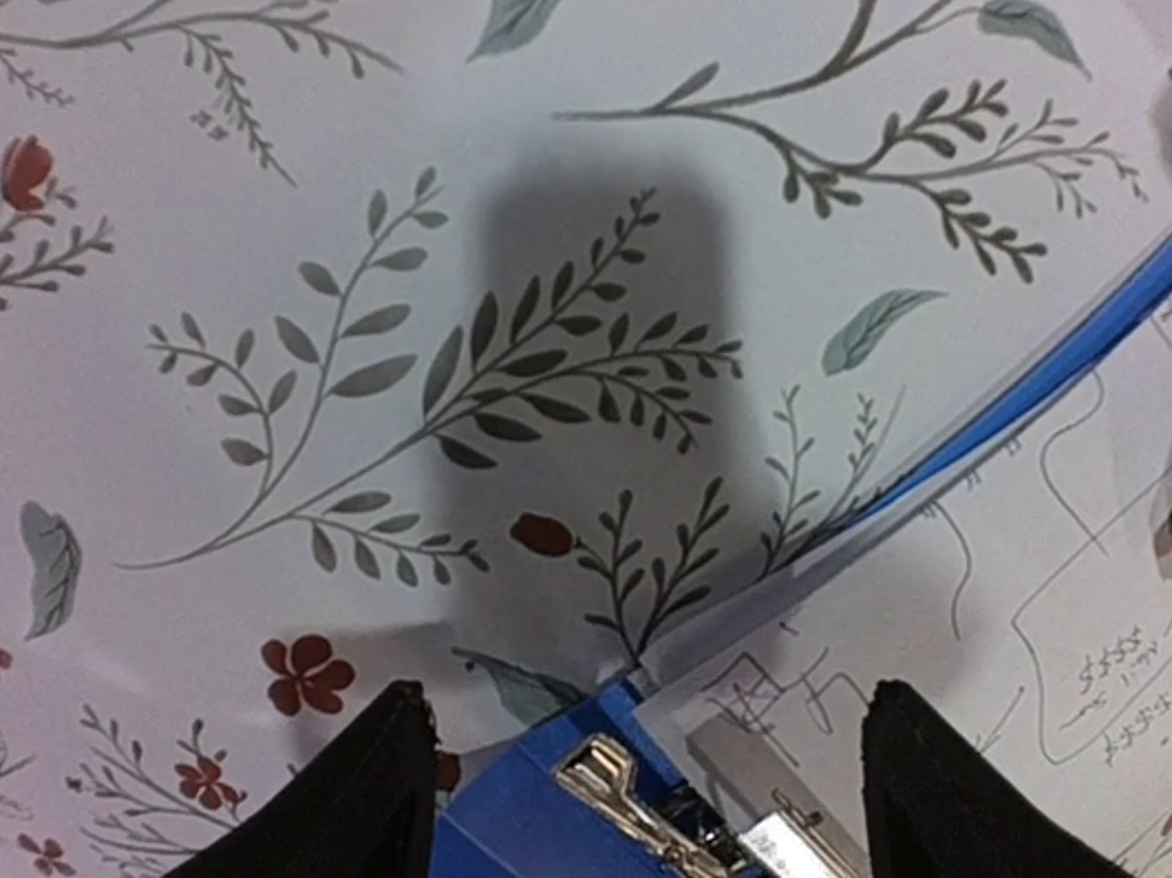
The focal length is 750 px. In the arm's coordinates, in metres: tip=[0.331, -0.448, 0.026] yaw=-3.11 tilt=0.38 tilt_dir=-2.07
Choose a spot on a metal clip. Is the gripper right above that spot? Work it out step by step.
Metal clip: pixel (601, 768)
Where the gripper would land: (619, 643)
Gap right in the image ≈ -0.004 m
Gap up in the image ≈ -0.023 m
Image right, in the arm's axes = (cos(yaw), sin(yaw)) = (cos(-3.11), sin(-3.11)) = (-1.000, -0.032)
Image up, in the arm's axes = (-sin(yaw), cos(yaw)) = (0.032, -1.000)
Move = gap right · image right + gap up · image up = -0.004 · (-1.000, -0.032) + (-0.023) · (0.032, -1.000) = (0.003, 0.023) m
New position = tip + move = (0.331, -0.448) + (0.003, 0.023) = (0.334, -0.425) m
Distance to move = √(0.003² + 0.023²) = 0.023 m
Lined up (within 0.02 m)? 0.023 ≥ 0.02, so no
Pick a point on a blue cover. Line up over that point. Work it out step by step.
Blue cover: pixel (513, 823)
Where the gripper would land: (619, 643)
Gap right in the image ≈ -0.020 m
Gap up in the image ≈ -0.037 m
Image right, in the arm's axes = (cos(yaw), sin(yaw)) = (cos(-3.11), sin(-3.11)) = (-1.000, -0.032)
Image up, in the arm's axes = (-sin(yaw), cos(yaw)) = (0.032, -1.000)
Move = gap right · image right + gap up · image up = -0.020 · (-1.000, -0.032) + (-0.037) · (0.032, -1.000) = (0.019, 0.038) m
New position = tip + move = (0.331, -0.448) + (0.019, 0.038) = (0.350, -0.410) m
Distance to move = √(0.019² + 0.038²) = 0.042 m
Lined up before moving (within 0.02 m)? 0.042 ≥ 0.02, so no
